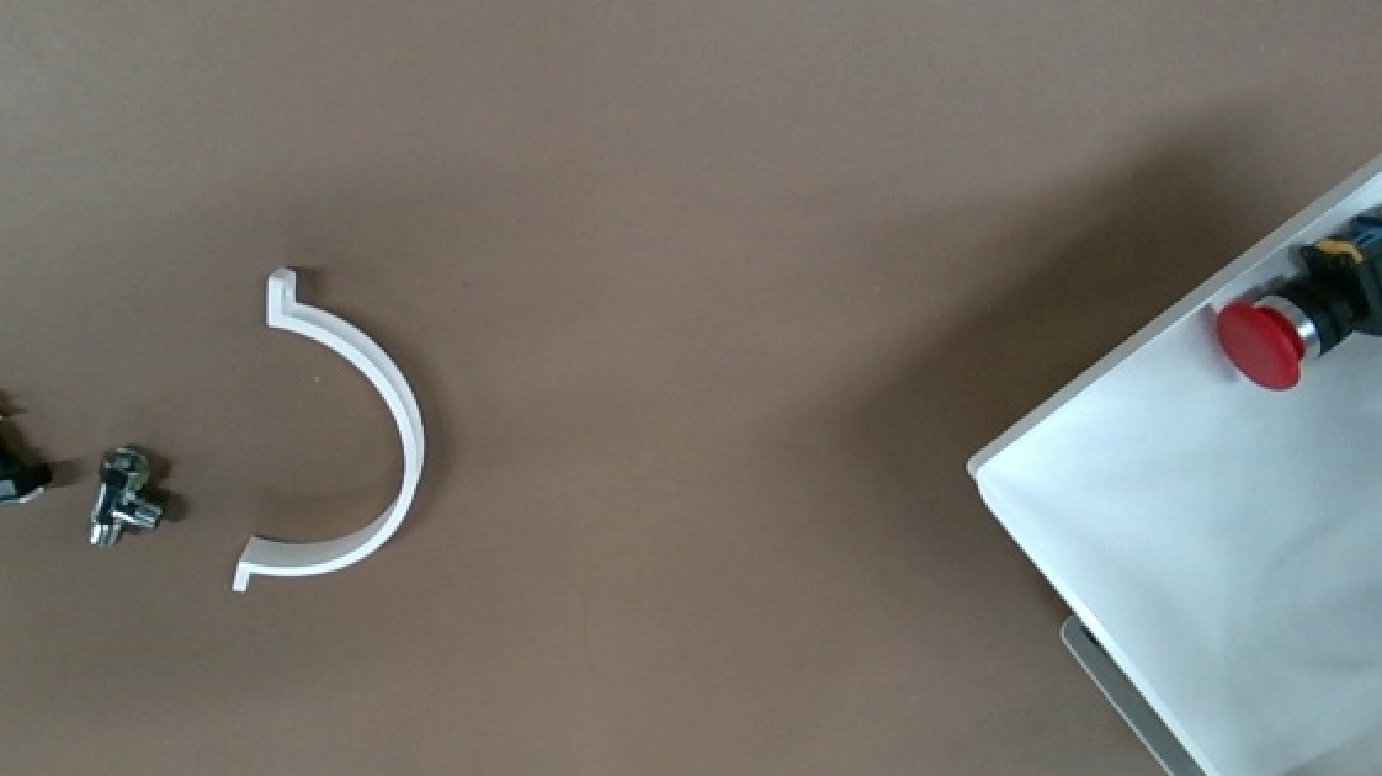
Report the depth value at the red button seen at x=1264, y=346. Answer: Approximately 0.387 m.
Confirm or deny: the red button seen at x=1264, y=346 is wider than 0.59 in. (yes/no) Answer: Yes.
